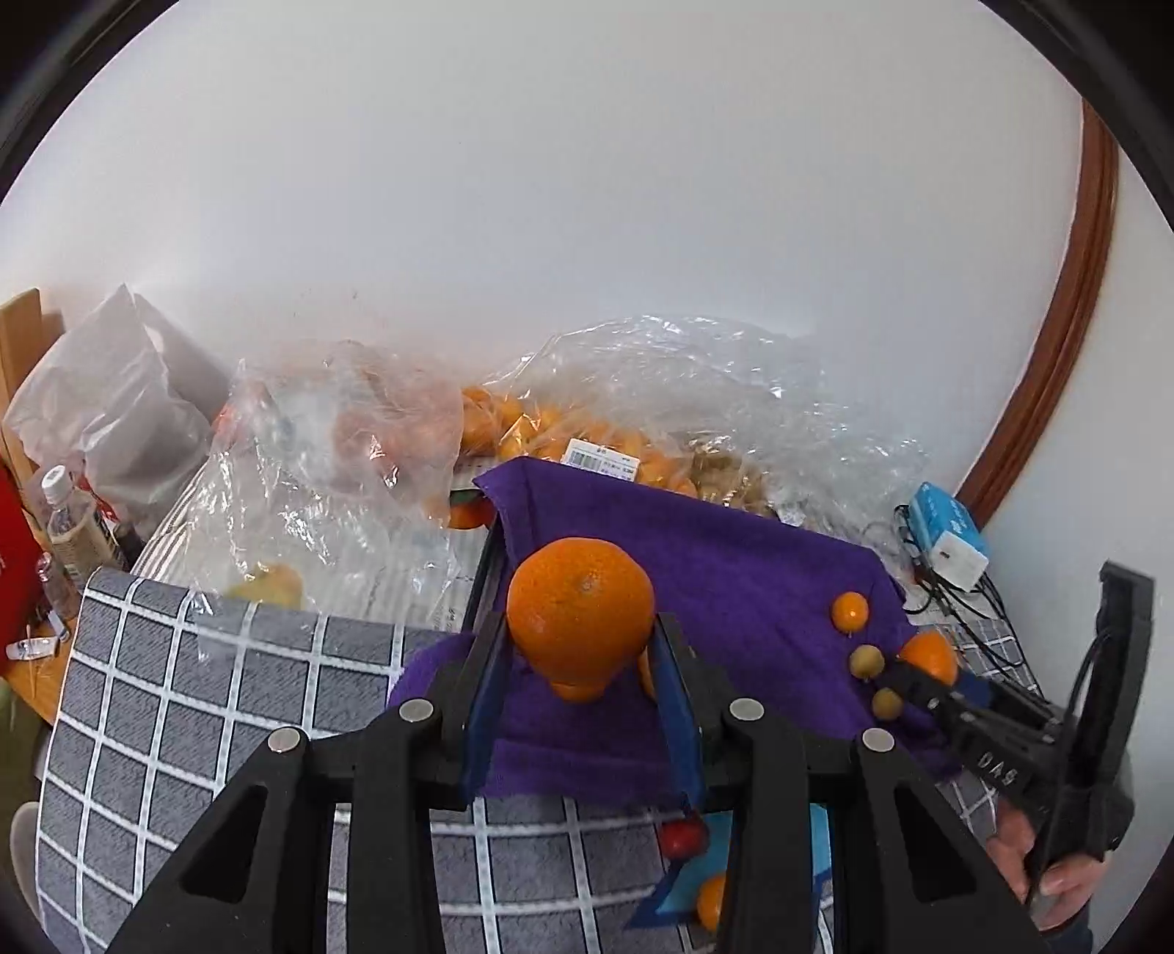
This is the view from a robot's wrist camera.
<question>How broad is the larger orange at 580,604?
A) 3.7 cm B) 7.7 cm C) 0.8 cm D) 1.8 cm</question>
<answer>A</answer>
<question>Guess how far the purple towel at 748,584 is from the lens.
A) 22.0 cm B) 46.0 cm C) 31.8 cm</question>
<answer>C</answer>
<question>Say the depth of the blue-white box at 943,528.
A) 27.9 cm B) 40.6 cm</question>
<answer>B</answer>
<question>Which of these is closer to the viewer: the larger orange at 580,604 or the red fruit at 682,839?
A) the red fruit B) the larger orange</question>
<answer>B</answer>
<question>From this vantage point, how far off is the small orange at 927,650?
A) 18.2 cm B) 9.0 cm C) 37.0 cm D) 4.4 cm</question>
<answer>A</answer>
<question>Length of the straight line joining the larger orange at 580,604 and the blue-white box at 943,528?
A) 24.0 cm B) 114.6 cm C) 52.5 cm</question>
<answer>C</answer>
